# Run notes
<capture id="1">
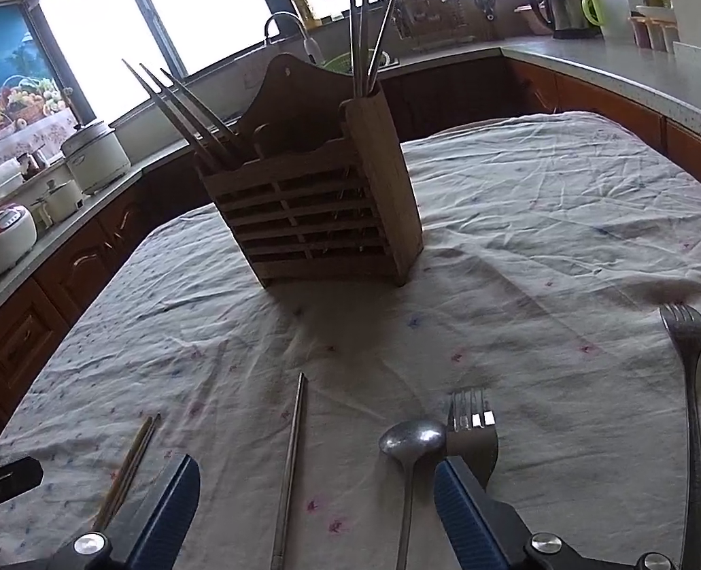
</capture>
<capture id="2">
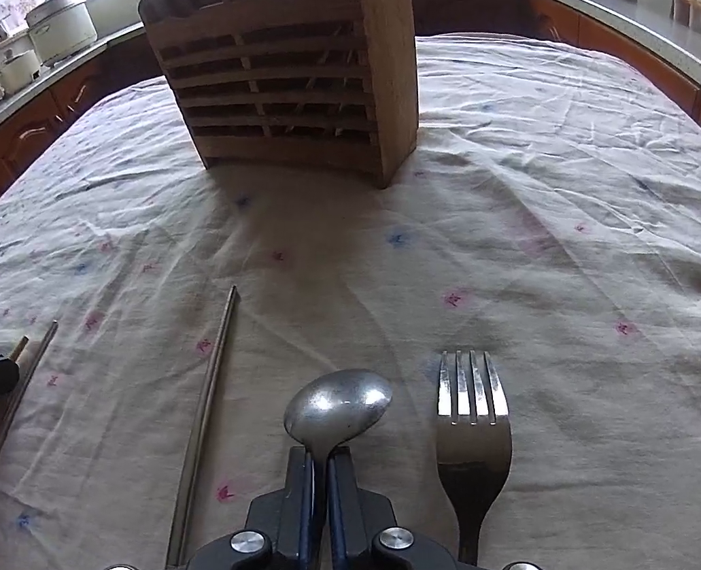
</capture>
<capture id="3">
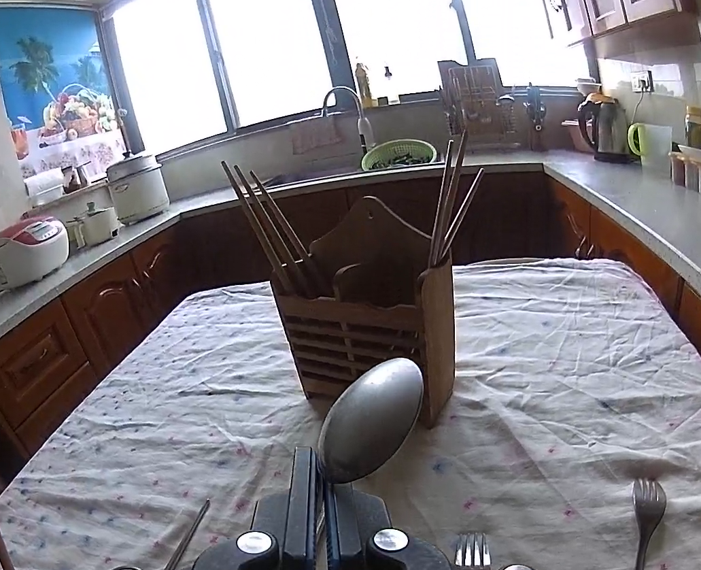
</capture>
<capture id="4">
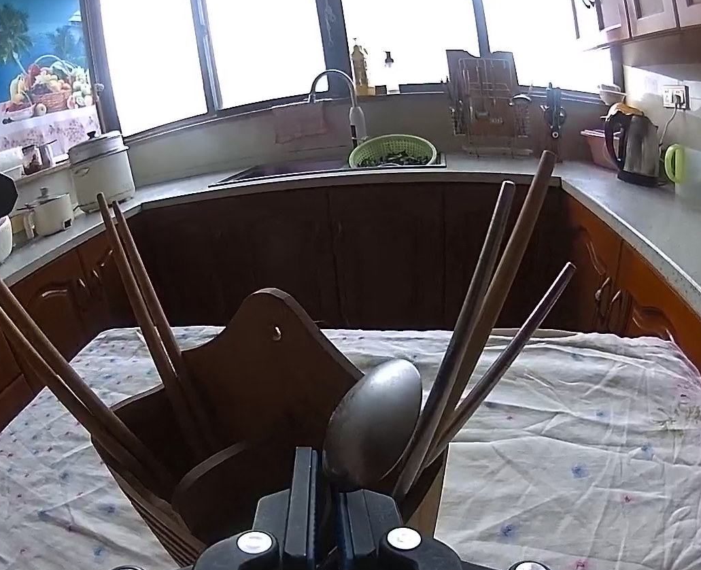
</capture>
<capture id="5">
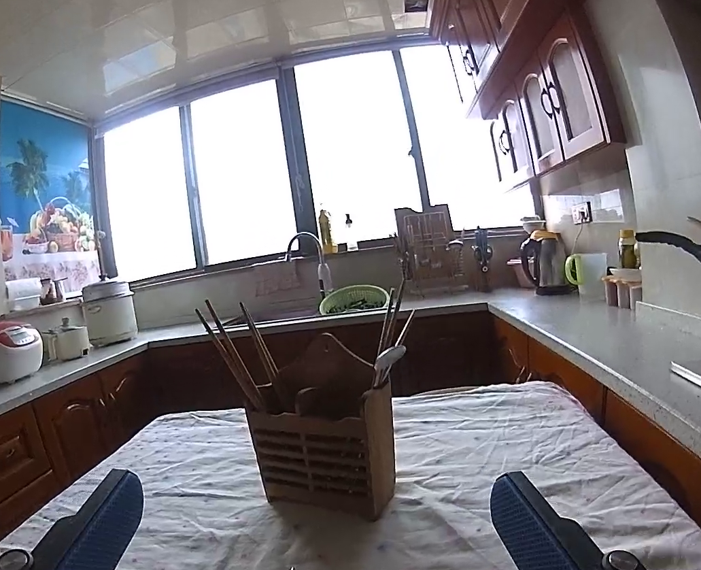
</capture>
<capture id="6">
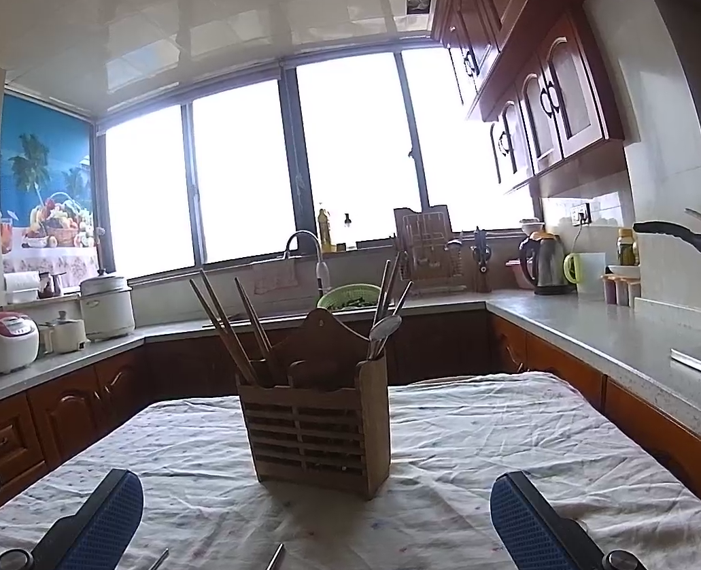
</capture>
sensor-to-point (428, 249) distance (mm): 1939
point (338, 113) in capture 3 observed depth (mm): 1923
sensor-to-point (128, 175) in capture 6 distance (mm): 2468
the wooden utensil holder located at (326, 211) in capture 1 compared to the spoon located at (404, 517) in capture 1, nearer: spoon
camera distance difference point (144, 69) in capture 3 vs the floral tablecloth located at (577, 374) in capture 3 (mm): 1787
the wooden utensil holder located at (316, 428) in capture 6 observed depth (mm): 399
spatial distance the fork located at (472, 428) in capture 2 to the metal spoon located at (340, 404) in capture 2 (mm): 42
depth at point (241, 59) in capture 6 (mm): 2241
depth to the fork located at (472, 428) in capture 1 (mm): 177
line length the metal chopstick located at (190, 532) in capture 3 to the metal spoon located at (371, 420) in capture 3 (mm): 265
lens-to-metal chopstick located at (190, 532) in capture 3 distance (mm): 271
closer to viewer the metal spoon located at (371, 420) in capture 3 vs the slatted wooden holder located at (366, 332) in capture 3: metal spoon
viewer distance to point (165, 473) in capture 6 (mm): 457
